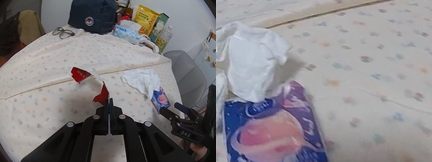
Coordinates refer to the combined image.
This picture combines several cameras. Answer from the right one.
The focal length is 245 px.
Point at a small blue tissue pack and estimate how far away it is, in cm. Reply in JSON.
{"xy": [274, 145], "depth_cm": 13.1}
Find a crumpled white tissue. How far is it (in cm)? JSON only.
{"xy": [234, 61], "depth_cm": 16.0}
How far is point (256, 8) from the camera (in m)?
0.265
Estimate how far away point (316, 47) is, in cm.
21.4
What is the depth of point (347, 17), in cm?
24.0
